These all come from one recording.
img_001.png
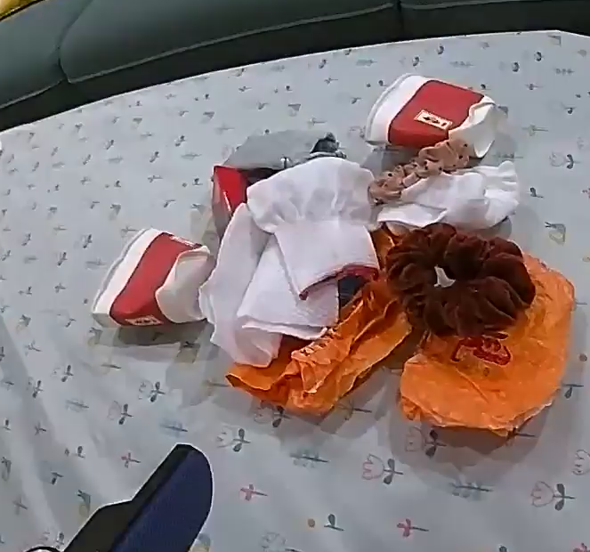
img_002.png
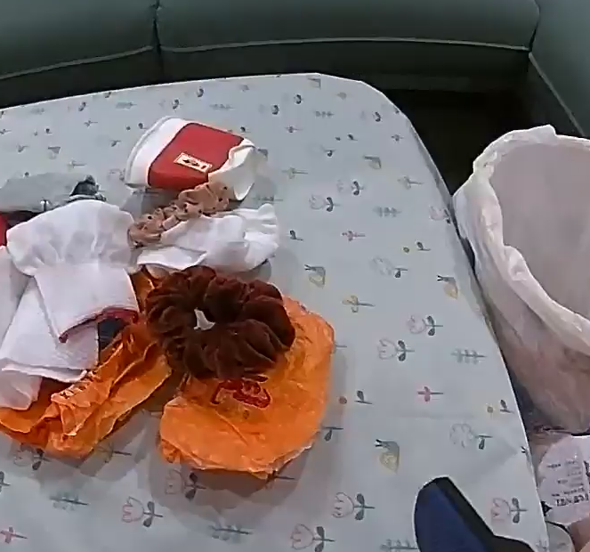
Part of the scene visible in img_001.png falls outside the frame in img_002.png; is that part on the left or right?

Left

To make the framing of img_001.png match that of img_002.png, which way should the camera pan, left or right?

Right

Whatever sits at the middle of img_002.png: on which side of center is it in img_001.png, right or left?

Right

